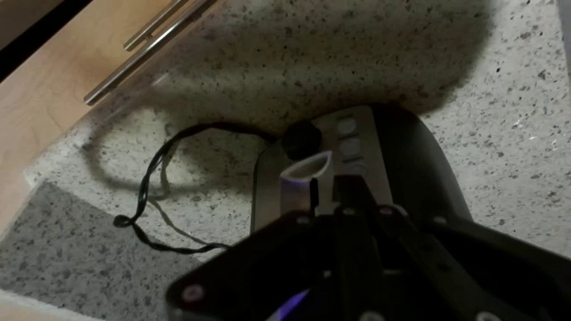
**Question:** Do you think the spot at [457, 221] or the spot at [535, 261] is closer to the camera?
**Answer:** the spot at [535, 261]

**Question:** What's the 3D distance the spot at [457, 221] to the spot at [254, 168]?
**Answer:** 18.7cm

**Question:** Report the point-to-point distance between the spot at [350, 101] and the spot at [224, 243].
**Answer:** 25.0cm

